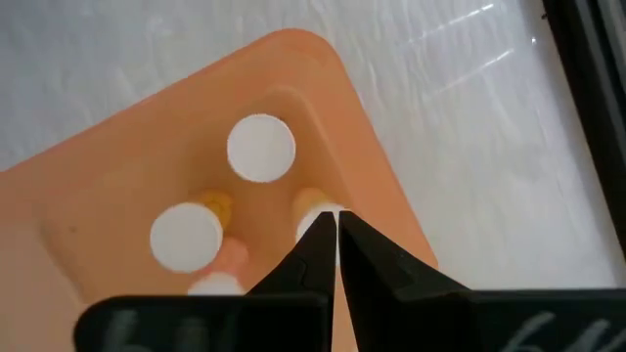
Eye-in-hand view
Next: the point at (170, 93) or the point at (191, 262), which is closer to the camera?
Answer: the point at (191, 262)
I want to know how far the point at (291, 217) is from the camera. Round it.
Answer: 7 inches
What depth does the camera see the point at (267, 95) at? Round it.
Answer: 7 inches
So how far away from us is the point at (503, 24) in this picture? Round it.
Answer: 8 inches
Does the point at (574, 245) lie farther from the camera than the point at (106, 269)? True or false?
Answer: true
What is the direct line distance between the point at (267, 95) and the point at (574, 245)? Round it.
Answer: 9 inches
